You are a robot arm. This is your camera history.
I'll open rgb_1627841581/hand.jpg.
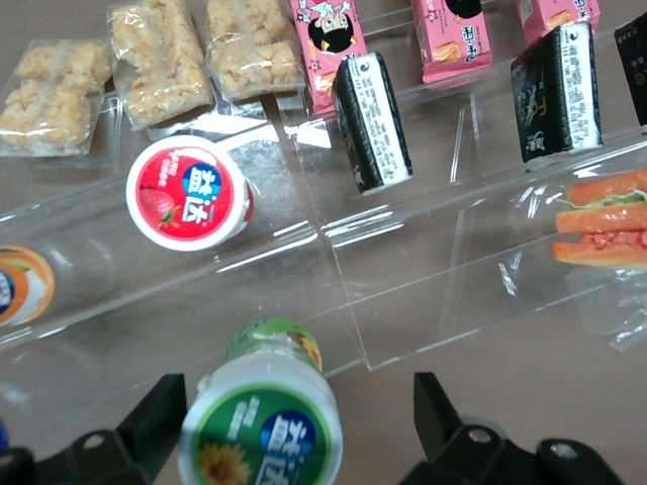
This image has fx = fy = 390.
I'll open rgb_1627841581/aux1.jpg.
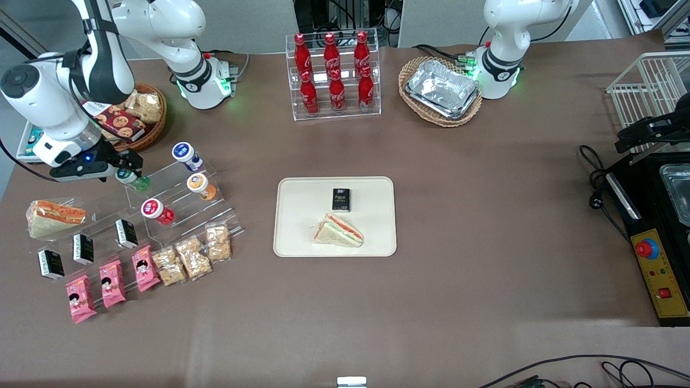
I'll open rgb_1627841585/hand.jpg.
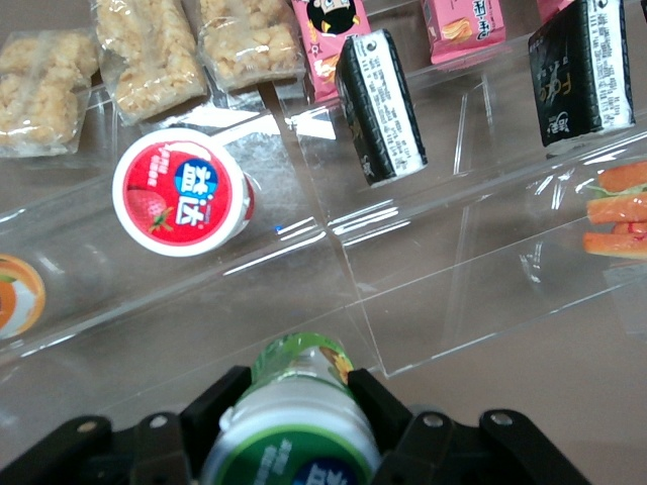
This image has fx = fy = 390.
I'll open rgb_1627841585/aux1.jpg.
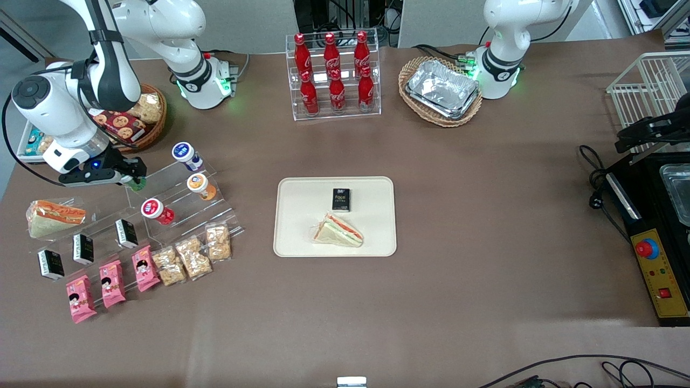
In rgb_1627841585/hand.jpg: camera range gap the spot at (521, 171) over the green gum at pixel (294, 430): 253 mm
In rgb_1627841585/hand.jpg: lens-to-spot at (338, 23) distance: 267 mm
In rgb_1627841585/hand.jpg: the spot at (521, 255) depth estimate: 356 mm
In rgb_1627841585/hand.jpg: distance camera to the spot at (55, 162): 315 mm
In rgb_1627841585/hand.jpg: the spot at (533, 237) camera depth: 356 mm
